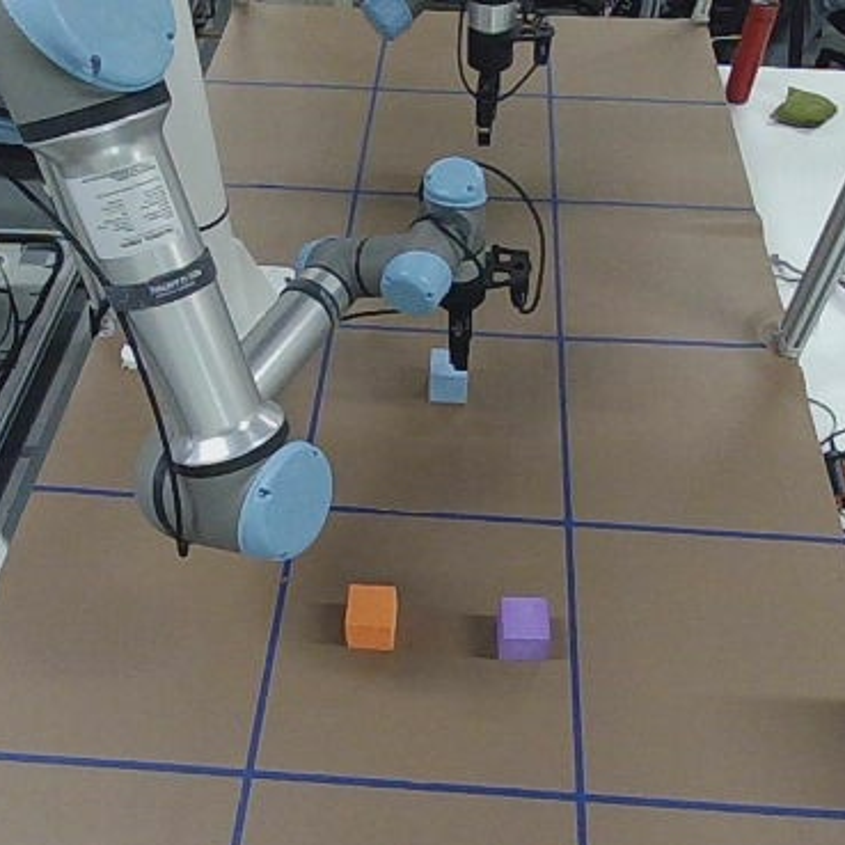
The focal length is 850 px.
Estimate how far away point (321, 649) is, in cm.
111.4
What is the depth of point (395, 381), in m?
1.398
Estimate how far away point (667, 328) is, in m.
1.471
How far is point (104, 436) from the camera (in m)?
1.324
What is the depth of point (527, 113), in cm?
187.8
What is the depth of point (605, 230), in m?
1.635
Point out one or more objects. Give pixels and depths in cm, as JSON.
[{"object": "green cloth pouch", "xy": [800, 108], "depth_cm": 204.1}, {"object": "red bottle", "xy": [754, 42], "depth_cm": 198.7}]
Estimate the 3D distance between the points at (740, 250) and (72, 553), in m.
1.305
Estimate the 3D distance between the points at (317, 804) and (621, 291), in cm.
104.8
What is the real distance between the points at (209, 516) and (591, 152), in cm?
139.2
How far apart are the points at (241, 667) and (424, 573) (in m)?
0.280
